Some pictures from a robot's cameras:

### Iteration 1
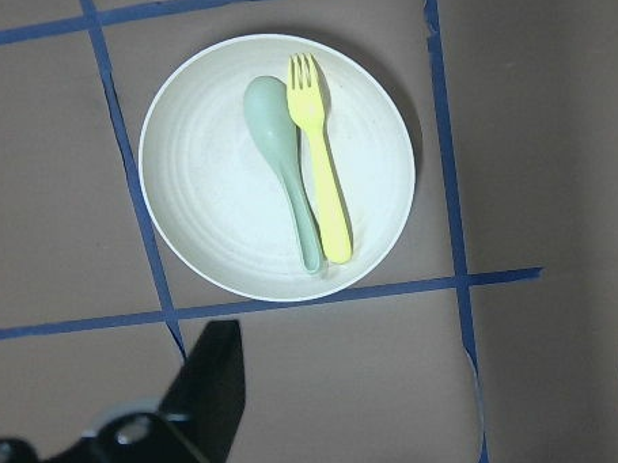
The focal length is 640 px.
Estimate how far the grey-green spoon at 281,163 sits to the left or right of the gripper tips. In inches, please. 3.7 inches left.

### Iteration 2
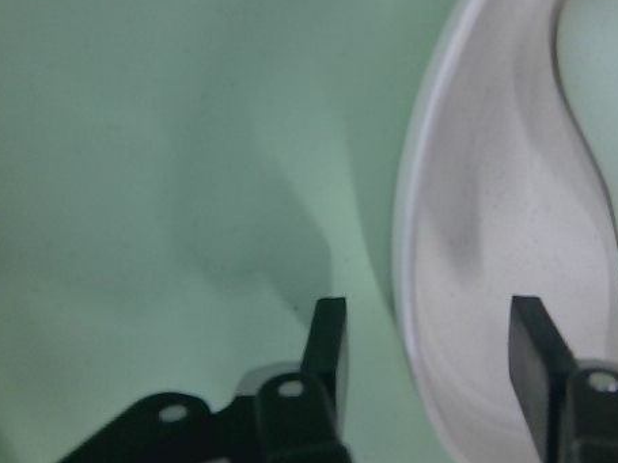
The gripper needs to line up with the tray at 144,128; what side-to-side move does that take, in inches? 2.4 inches left.
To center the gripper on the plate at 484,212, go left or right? Right.
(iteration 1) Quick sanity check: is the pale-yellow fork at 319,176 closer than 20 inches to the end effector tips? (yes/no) Yes.
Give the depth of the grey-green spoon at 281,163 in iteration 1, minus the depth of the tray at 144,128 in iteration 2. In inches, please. 13.0 inches.
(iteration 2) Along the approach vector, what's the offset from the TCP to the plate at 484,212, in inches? About 1.3 inches.
